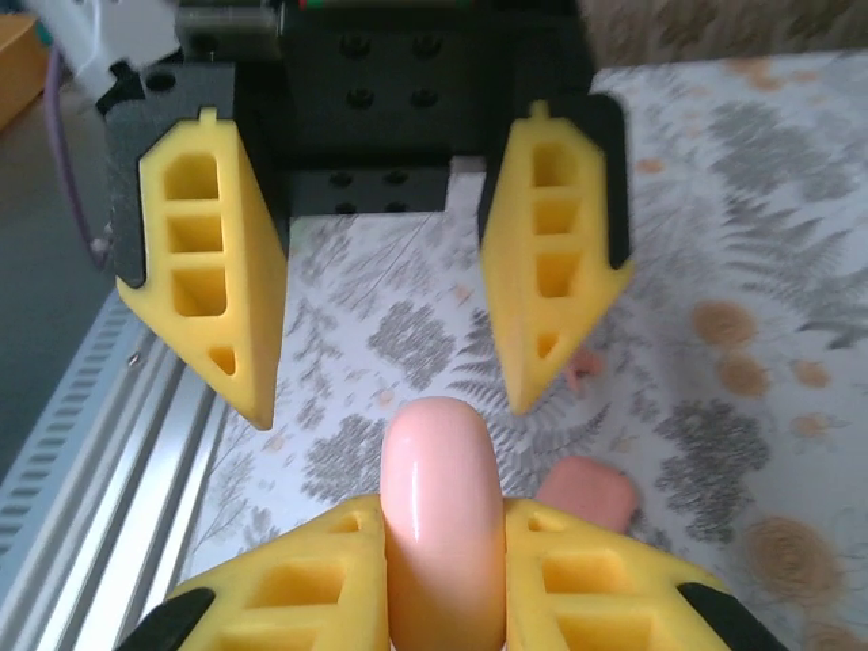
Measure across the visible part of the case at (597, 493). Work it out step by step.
Actual size ≈ 4.5 cm
Edges: (549, 473), (635, 509)
Size in the image = √((635 - 549)² + (509 - 473)²) = 93 px
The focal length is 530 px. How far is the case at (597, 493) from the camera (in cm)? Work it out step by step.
Depth = focal length × actual size / size in the image = 530 × 4.5 / 93 = 25.6 cm
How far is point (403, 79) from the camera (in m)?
0.128
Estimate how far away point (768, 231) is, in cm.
39.3
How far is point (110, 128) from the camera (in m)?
0.107
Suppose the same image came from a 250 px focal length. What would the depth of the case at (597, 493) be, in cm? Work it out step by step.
Depth = focal length × actual size / size in the image = 250 × 4.5 / 93 = 12.1 cm
